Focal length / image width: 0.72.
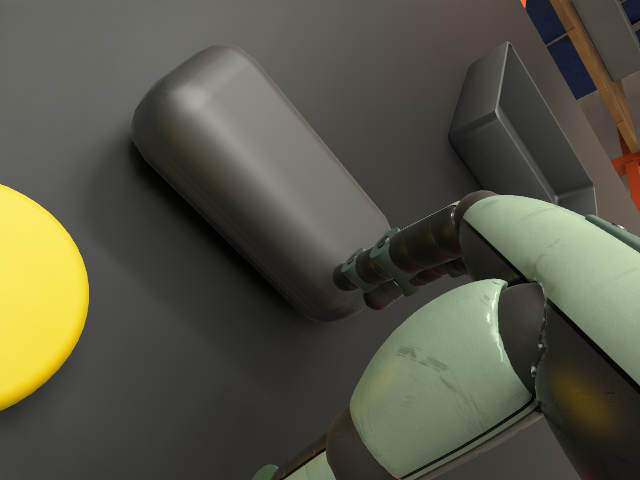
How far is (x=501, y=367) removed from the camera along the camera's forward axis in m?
0.07

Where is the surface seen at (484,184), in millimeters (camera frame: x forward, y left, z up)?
(440, -154, 52)

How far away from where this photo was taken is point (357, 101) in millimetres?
336

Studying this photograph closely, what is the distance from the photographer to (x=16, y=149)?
160mm

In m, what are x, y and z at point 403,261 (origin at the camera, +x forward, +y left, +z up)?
(0.142, -0.025, -0.007)

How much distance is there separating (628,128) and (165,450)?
122.26 inches

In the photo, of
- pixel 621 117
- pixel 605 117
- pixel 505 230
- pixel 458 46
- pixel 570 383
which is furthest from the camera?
pixel 605 117

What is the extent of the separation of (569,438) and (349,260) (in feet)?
0.38

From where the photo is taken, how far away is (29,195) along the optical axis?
15.8 cm

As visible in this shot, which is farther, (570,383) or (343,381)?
(343,381)

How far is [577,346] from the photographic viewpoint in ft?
0.20

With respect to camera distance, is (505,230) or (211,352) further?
(211,352)

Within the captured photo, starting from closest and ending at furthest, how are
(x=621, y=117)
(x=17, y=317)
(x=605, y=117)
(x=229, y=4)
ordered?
(x=17, y=317) → (x=229, y=4) → (x=621, y=117) → (x=605, y=117)

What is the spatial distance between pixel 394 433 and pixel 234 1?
0.27 m

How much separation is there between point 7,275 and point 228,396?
0.10m

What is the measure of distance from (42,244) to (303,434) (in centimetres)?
13.5

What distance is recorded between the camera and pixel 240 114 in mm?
178

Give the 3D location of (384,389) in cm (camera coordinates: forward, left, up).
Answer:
(8.2, -1.1, -2.6)

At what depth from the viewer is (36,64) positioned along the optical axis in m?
0.17

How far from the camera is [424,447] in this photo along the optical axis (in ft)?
0.26

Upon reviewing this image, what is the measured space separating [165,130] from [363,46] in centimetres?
24.9

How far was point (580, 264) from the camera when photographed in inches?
2.81
